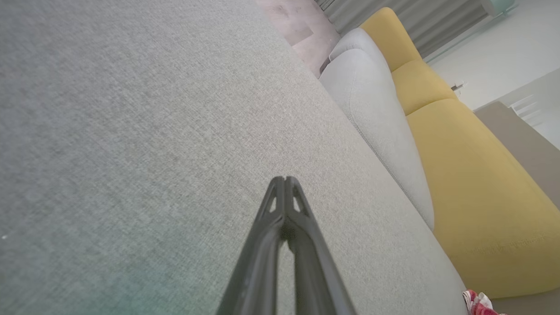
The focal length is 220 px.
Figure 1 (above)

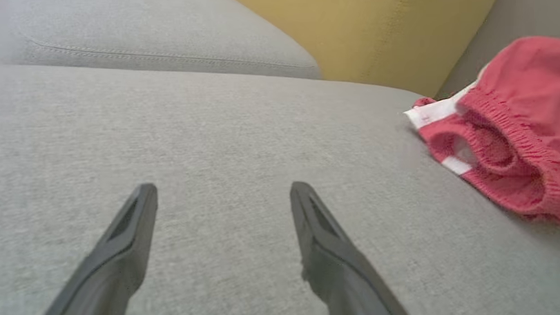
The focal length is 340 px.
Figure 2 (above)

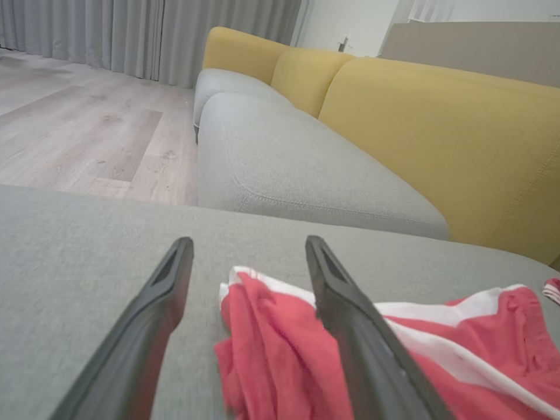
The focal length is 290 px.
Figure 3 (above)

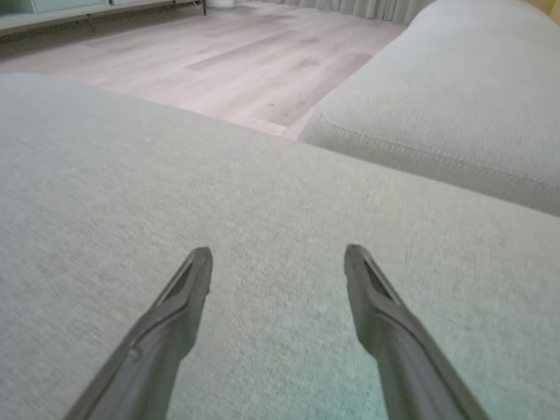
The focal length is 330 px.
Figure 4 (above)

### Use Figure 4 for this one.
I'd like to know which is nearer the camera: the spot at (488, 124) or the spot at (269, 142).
spot at (269, 142)

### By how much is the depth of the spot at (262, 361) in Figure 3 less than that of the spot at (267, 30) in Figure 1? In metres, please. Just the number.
0.18

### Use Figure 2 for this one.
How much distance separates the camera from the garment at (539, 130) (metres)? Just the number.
0.30

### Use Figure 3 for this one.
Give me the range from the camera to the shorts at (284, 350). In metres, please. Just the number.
0.14

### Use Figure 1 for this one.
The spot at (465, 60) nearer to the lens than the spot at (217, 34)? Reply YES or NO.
NO.

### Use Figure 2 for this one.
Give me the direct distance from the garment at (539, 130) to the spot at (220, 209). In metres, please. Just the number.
0.28

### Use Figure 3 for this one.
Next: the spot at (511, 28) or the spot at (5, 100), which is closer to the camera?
spot at (511, 28)

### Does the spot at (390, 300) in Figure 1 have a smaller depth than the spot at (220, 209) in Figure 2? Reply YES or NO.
NO.

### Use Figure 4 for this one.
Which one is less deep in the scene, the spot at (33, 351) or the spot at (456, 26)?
spot at (33, 351)

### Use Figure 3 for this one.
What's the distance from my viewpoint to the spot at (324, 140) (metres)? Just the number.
0.91

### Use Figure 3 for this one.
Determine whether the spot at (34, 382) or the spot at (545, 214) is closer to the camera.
spot at (34, 382)

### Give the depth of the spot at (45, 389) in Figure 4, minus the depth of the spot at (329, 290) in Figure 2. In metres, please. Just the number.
0.03

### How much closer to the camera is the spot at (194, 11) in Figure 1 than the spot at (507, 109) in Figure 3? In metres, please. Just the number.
0.50

